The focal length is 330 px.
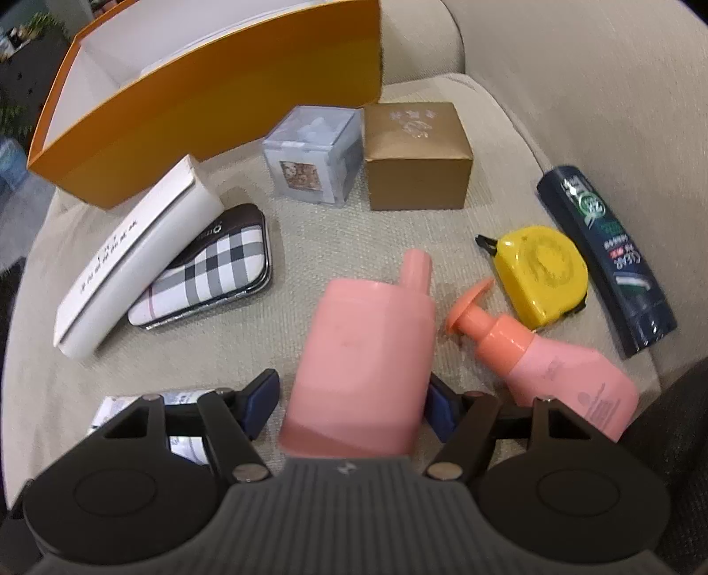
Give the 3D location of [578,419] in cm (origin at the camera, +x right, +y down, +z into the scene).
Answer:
(6.2, 3.3, 6.8)

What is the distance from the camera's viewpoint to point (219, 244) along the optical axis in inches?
6.68

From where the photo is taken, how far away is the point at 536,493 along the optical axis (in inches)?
1.79

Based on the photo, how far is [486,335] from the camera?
0.131m

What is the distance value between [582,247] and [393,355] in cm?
14.6

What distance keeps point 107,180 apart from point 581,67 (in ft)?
1.231

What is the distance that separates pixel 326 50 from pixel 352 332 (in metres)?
0.183

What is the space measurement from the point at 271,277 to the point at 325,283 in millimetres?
31

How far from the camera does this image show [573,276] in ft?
0.454

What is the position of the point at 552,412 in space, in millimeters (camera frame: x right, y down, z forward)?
(58, 32, 77)

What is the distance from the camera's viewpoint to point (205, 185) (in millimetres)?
158

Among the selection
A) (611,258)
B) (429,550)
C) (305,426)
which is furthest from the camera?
(611,258)

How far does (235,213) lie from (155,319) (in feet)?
0.255

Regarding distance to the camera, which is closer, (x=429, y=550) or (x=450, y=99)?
(x=429, y=550)

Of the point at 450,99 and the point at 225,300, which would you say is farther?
the point at 450,99

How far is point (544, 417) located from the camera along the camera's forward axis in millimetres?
74

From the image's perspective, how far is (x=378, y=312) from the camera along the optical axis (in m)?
0.111

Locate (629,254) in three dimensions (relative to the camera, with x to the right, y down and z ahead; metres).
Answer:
(0.164, -0.026, 0.139)

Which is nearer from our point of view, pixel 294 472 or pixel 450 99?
pixel 294 472

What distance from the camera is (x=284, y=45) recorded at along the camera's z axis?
15.7 cm

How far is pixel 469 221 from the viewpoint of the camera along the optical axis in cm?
17.9

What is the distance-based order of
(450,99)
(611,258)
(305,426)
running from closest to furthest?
(305,426) < (611,258) < (450,99)

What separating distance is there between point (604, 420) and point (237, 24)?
46.4 centimetres
